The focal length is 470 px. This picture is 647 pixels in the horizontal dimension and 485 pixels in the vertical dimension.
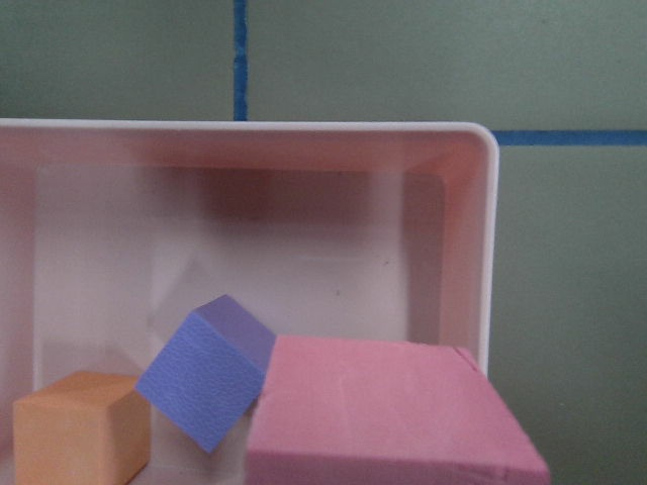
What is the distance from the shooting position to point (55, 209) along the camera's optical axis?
0.348 metres

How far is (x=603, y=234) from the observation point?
30.0 centimetres

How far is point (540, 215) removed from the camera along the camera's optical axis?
0.999ft

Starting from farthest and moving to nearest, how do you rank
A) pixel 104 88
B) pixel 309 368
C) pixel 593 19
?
pixel 104 88 > pixel 593 19 > pixel 309 368

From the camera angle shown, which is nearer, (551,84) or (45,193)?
(551,84)

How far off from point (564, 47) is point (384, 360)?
26.1cm

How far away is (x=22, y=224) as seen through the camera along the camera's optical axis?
34.2cm

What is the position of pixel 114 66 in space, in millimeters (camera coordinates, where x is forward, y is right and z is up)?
(342, -154, 128)

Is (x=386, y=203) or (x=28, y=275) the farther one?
(x=28, y=275)

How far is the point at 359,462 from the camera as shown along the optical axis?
101mm

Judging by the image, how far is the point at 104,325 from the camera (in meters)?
0.345

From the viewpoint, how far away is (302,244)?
32.4cm

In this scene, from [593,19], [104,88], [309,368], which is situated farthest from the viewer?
[104,88]

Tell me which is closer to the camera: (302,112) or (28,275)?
(302,112)

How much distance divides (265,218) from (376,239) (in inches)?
3.10

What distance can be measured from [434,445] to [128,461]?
0.283 meters

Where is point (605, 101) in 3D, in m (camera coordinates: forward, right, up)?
(0.298, 0.179, 0.089)

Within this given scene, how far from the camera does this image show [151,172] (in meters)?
0.337

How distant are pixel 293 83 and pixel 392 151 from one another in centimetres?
10.9

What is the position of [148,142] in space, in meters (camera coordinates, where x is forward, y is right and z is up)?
(0.264, -0.100, 0.055)

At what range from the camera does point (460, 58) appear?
1.014 feet

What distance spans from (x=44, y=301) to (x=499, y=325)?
1.080 ft

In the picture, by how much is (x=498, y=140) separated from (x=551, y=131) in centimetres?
3.3
